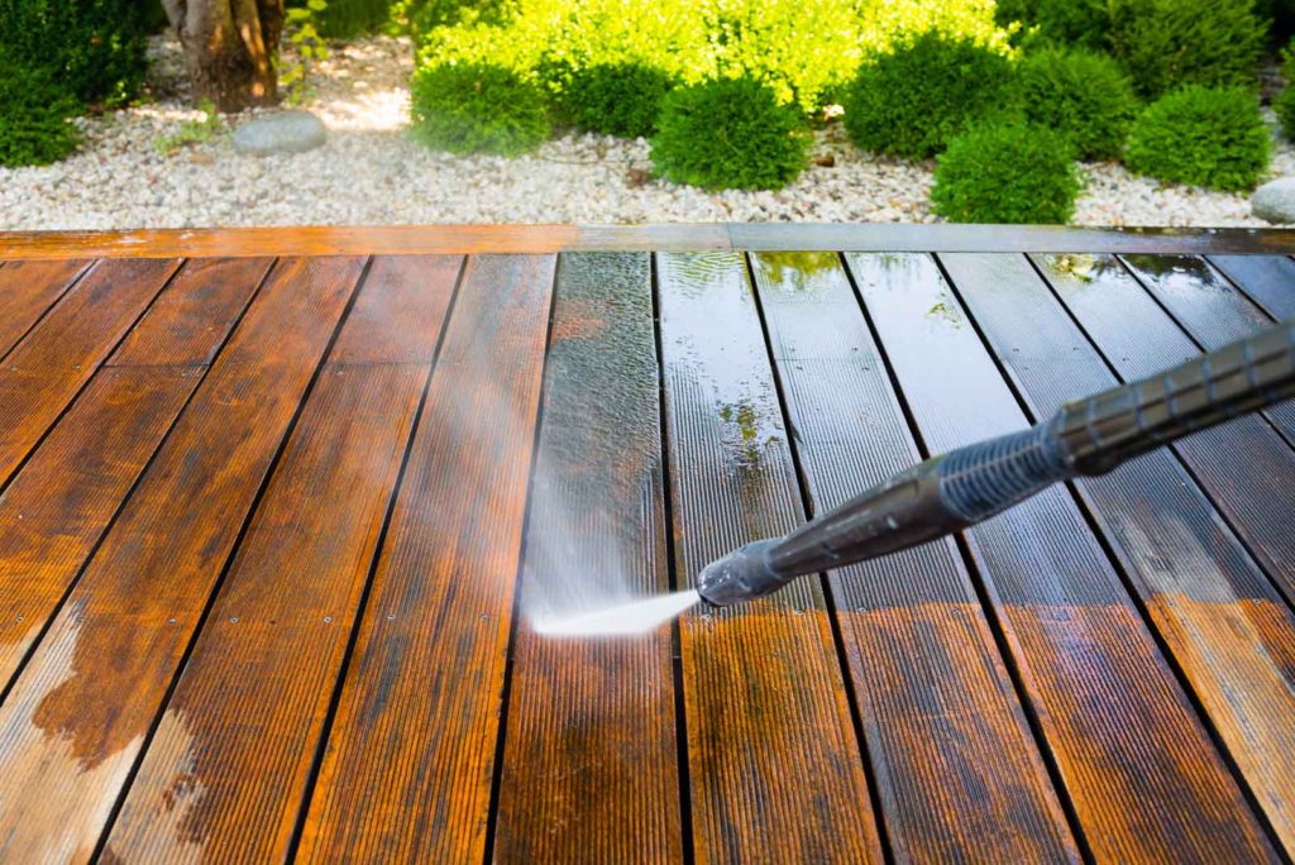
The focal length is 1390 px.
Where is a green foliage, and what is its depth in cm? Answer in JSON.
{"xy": [926, 95], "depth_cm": 280.2}
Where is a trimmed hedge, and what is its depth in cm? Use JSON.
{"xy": [1202, 139], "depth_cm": 274.6}
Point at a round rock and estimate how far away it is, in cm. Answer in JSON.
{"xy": [280, 133], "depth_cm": 291.3}
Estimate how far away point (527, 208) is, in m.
2.71
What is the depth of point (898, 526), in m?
1.23
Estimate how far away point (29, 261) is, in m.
1.92
